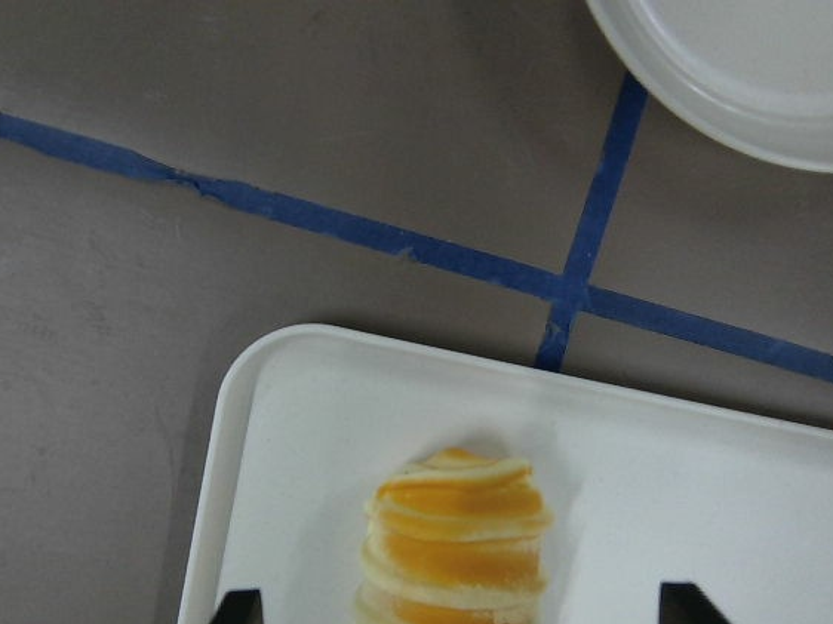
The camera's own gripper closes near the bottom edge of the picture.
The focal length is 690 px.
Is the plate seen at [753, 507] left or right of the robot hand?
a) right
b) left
a) right
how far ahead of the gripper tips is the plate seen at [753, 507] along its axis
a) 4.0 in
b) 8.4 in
a) 4.0 in
